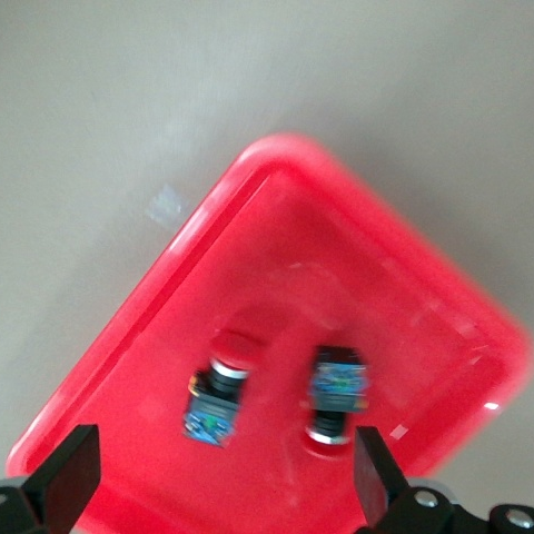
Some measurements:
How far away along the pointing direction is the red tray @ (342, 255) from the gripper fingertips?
The forward offset of the red tray @ (342, 255) from the gripper's fingertips along the gripper's axis is 0.142 m.

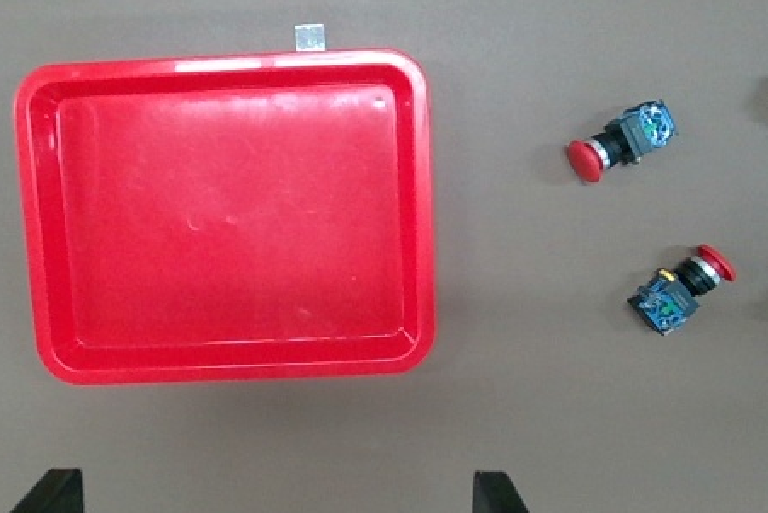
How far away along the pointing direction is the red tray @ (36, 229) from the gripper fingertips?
The forward offset of the red tray @ (36, 229) from the gripper's fingertips along the gripper's axis is 0.382 m.

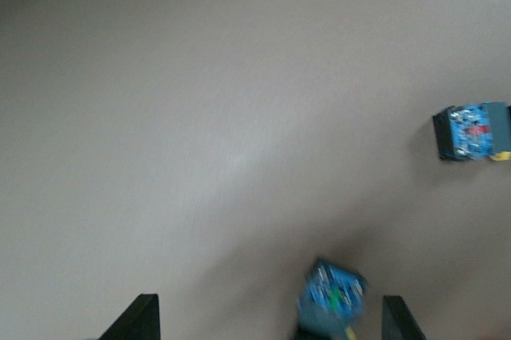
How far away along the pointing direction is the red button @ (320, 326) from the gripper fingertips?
The forward offset of the red button @ (320, 326) from the gripper's fingertips along the gripper's axis is 0.068 m.

